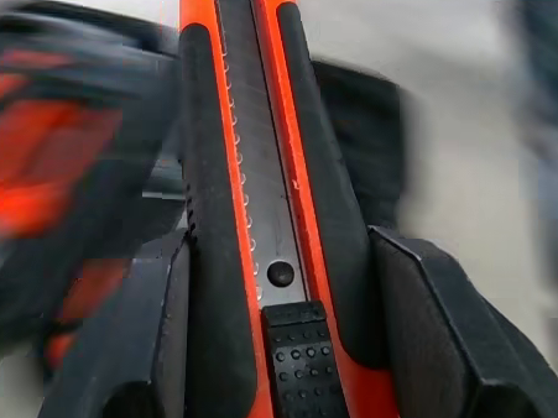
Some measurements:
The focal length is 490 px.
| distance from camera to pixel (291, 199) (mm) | 107 |
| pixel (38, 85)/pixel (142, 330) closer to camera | pixel (142, 330) |
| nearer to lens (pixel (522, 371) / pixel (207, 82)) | pixel (522, 371) |
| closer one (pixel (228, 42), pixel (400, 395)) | pixel (400, 395) |
